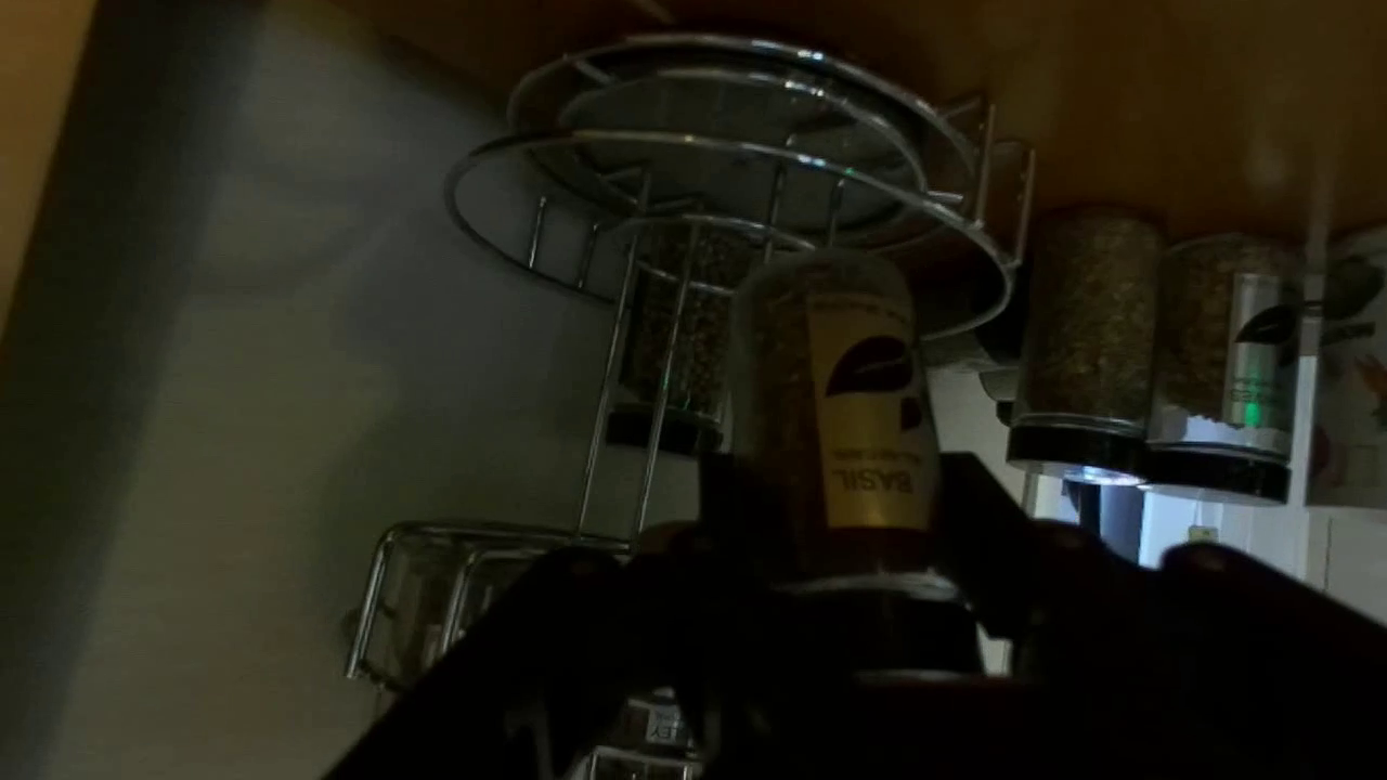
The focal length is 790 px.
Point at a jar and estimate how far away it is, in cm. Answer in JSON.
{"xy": [835, 445], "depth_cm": 14.6}
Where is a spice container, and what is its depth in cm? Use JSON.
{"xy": [1080, 410], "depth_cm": 25.8}
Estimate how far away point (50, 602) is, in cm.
22.6
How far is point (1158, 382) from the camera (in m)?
0.269
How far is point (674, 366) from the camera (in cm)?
29.2
